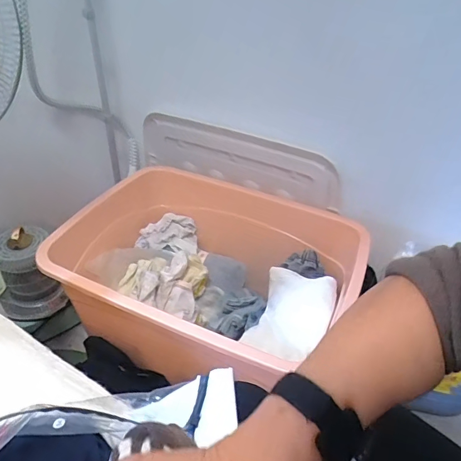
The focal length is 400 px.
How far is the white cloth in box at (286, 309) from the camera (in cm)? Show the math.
Endpoints: (324, 276), (287, 360)
Physical size ~ 23.6 cm
Apparent size = sqrt((324 - 287)**2 + (360 - 276)**2) = 92 px
Distance = focal length * physical size / apparent size = 400 * 23.6 / 92 = 102.6 cm
